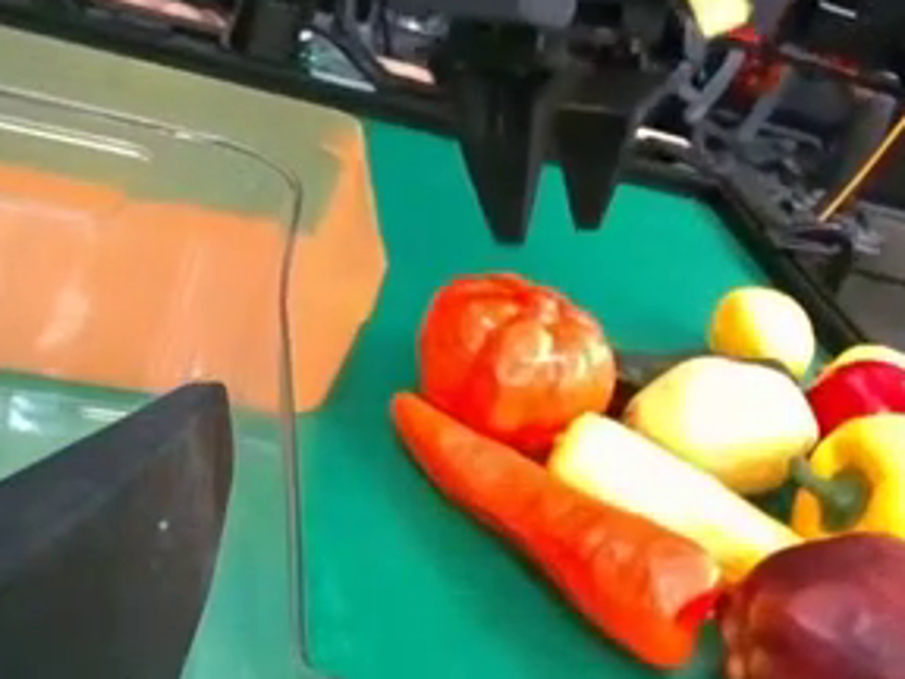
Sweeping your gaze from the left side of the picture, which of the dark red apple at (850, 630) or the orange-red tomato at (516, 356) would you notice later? the dark red apple
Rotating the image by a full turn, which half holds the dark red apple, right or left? right
